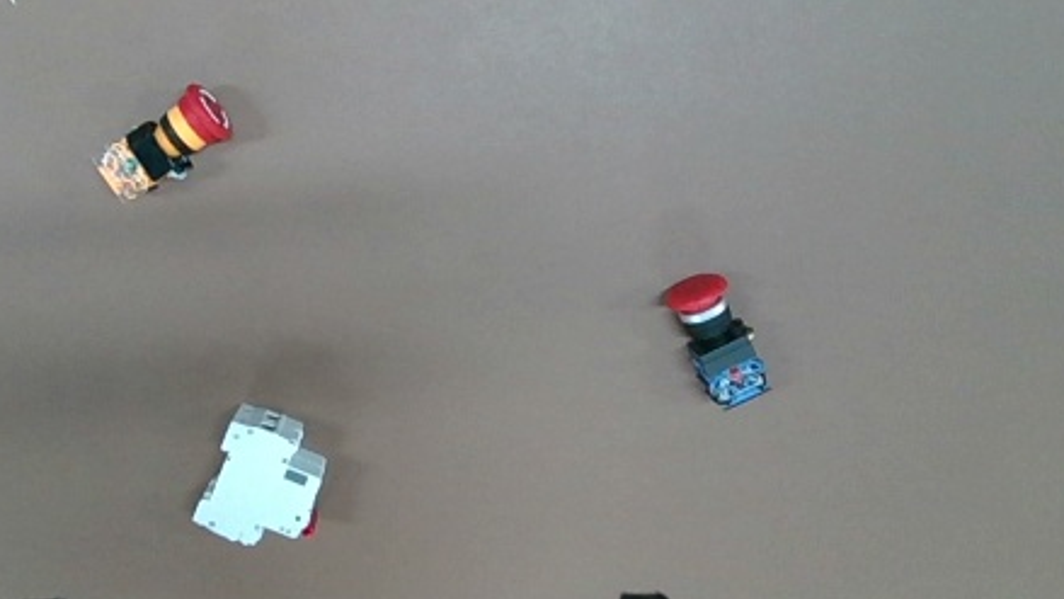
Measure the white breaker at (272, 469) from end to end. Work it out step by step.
Physical span ≈ 8.4 cm
Edges: (243, 545), (293, 419)
Span in pixels = √((293 - 243)² + (545 - 419)²) = 136 px
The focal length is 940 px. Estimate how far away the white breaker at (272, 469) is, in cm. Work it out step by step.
Distance = focal length × physical span / span in pixels = 940 × 8.4 / 136 = 58.1 cm
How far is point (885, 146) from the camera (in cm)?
56.7
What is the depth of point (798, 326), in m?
0.590
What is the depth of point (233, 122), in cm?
57.5
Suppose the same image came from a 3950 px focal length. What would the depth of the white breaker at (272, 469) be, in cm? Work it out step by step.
Distance = focal length × physical span / span in pixels = 3950 × 8.4 / 136 = 244.0 cm
